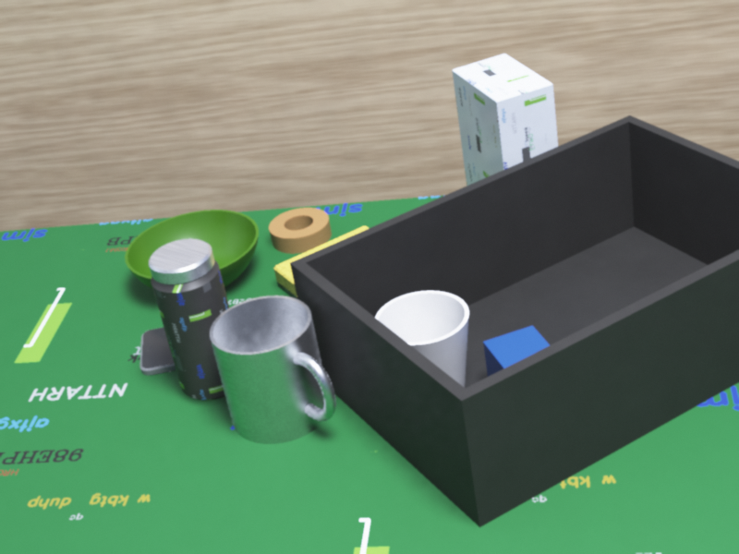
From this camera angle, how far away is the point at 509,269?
121.0cm

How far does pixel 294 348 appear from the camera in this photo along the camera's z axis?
103.4 cm

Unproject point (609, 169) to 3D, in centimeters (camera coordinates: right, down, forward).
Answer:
(23.3, -10.4, 122.8)

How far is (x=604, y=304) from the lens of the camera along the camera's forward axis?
1168mm

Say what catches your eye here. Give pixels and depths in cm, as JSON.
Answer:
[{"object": "jar", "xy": [190, 312], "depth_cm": 108.3}]

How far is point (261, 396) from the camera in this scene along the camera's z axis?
41.15 inches

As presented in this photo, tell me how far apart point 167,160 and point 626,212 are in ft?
2.555

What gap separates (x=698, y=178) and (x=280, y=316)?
15.87 inches

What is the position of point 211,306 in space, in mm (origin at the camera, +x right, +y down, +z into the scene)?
(-136, 25, 1089)

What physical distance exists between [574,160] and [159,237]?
0.449 meters

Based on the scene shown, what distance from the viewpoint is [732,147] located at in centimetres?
170.2

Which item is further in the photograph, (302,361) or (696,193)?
(696,193)

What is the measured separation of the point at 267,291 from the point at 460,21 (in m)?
0.551

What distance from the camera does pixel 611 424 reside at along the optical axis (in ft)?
3.222

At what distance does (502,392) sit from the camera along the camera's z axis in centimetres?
90.4

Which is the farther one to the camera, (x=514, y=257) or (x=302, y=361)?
(x=514, y=257)

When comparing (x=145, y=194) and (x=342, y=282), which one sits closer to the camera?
(x=342, y=282)

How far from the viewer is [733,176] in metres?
1.116
